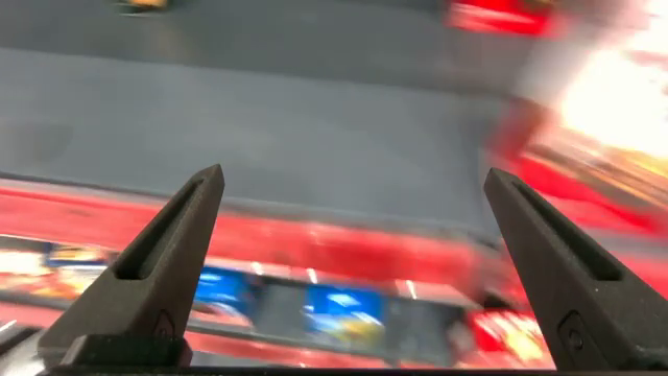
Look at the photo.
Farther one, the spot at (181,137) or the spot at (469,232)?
the spot at (181,137)
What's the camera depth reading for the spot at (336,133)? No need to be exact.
29 cm
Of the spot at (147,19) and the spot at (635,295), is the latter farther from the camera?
no
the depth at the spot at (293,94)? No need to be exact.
32 cm
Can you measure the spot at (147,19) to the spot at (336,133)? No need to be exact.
29 cm
